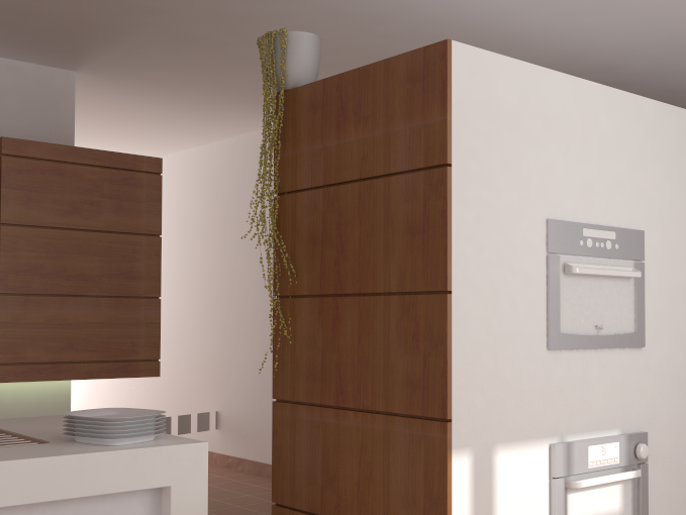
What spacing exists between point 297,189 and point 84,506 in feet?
5.44

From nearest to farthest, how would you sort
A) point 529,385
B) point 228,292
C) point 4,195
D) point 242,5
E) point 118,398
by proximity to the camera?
point 529,385
point 242,5
point 4,195
point 228,292
point 118,398

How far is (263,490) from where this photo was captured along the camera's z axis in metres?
5.78

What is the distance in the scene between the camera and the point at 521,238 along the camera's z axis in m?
3.08

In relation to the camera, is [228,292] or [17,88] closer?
[17,88]

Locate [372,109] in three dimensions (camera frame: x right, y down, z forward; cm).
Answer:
(10, -51, 312)

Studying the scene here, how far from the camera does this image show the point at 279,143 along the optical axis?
11.3 feet

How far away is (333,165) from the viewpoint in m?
3.26

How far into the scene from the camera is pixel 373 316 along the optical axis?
3062 millimetres

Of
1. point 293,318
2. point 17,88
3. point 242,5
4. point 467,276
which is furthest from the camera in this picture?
point 17,88

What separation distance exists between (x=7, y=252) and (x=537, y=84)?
2.62 metres

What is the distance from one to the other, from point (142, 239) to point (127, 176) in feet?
1.14

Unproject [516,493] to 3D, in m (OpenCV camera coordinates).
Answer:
(0.58, 0.79, 3.00)

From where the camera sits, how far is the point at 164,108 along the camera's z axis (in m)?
5.85

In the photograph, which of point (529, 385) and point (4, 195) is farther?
point (4, 195)

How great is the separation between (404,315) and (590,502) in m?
1.02

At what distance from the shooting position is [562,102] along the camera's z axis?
3274mm

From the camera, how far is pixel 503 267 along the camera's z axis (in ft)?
9.88

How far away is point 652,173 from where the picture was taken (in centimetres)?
366

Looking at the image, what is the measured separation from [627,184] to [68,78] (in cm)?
306

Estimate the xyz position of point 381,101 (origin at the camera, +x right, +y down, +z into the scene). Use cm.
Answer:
(13, -53, 309)

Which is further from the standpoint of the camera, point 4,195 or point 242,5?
point 4,195

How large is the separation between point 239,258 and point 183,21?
269cm
